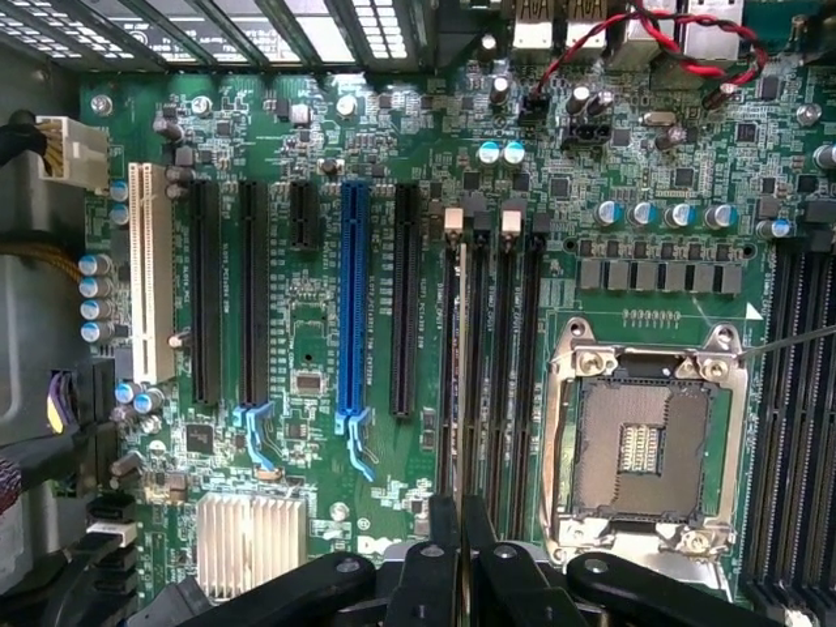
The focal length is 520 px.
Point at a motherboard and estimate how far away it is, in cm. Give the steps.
Location: (375, 293)
Edge pixels: (84, 328), (814, 325)
Size in the image = √((814 − 84)² + (328 − 325)²) = 730 px
True size ≈ 28.3 cm
Depth = focal length × true size / size in the image = 520 × 28.3 / 730 = 20.2 cm
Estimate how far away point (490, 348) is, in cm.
20.4
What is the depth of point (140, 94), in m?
0.205
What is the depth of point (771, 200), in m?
0.189
